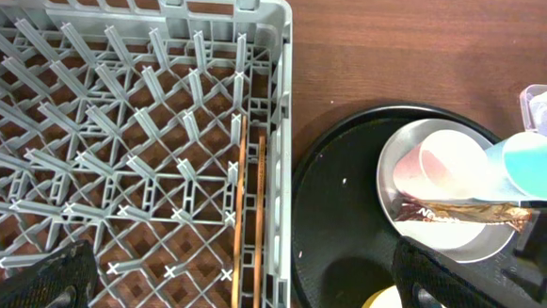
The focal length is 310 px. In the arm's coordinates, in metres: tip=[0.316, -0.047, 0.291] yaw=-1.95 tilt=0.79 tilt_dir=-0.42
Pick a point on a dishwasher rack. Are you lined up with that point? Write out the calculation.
Dishwasher rack: pixel (285, 118)
Going straight down, the gripper lands at: (235, 253)
Error right in the image ~ 0.051 m
Error up in the image ~ 0.138 m
Image right, in the arm's axes = (cos(yaw), sin(yaw)) = (cos(-1.95), sin(-1.95)) = (-0.370, -0.929)
Image up, in the arm's axes = (-sin(yaw), cos(yaw)) = (0.929, -0.370)
Move = error right * image right + error up * image up = 0.051 * (-0.370, -0.929) + 0.138 * (0.929, -0.370) = (0.109, -0.098) m
New position = tip + move = (0.316, -0.047) + (0.109, -0.098) = (0.425, -0.145) m
Length of the move = sqrt(0.109**2 + (-0.098)**2) = 0.147 m
Lined up (within 0.02 m)? 0.147 >= 0.02, so no
